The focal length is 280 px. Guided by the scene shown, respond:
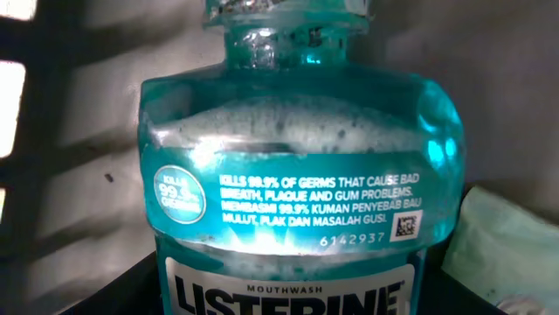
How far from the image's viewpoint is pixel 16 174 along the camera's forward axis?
0.279 ft

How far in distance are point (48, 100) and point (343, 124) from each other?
0.085 metres

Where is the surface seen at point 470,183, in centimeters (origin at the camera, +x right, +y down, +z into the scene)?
(5.7, 0.8, 8.5)

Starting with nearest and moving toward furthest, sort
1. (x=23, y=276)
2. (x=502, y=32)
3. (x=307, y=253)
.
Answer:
1. (x=307, y=253)
2. (x=502, y=32)
3. (x=23, y=276)

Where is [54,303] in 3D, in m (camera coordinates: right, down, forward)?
(-0.087, 0.055, 0.107)

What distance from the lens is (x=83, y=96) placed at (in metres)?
0.083

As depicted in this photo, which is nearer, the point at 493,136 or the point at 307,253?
the point at 307,253

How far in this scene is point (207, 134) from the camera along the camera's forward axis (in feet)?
0.157

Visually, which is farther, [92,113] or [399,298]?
[92,113]

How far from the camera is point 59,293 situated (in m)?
0.106

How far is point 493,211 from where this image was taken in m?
0.081

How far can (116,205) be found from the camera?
0.317 feet

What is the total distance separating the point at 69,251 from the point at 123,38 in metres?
0.077

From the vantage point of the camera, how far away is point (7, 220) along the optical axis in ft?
0.290

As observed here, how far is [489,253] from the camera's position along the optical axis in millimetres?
81

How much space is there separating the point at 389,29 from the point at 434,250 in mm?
70

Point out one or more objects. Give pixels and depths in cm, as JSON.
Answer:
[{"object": "mouthwash bottle", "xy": [297, 175], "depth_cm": 4.6}]
